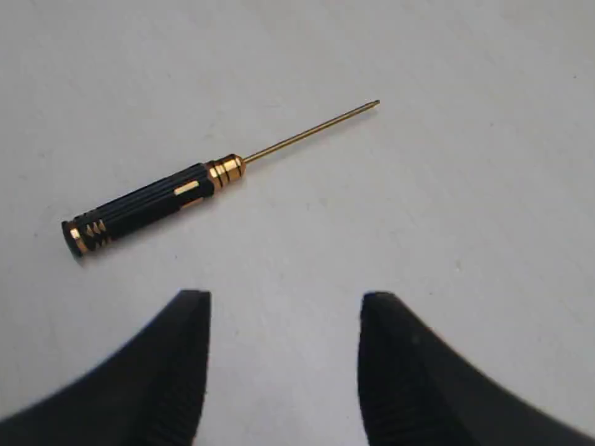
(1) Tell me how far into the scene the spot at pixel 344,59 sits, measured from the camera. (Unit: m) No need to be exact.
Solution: It's 0.31 m away.
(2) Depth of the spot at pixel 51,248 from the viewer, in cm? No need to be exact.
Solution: Looks like 25 cm.
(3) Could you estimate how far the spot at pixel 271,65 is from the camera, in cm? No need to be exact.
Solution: 30 cm or so.
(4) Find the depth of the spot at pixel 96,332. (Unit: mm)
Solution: Looks like 234 mm.
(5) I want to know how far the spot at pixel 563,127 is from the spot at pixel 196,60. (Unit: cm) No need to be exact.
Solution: Straight line: 20 cm.
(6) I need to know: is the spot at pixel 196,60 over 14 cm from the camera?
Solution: Yes
